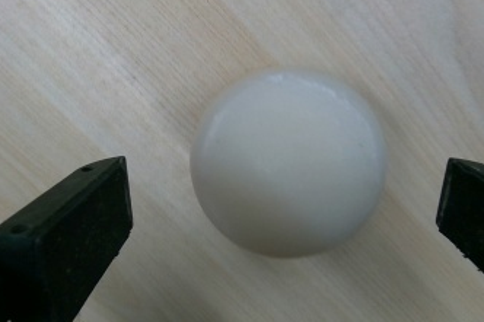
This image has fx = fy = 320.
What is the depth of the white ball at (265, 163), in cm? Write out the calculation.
Real span ≈ 8.3 cm
Edge pixels: (191, 163), (384, 163)
Apparent span = 384 − 191 = 193 px
Depth = focal length × real span / apparent span = 320 × 8.3 / 193 = 13.8 cm
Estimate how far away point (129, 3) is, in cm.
12.5
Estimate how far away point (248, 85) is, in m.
0.130
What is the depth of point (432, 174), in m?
0.137
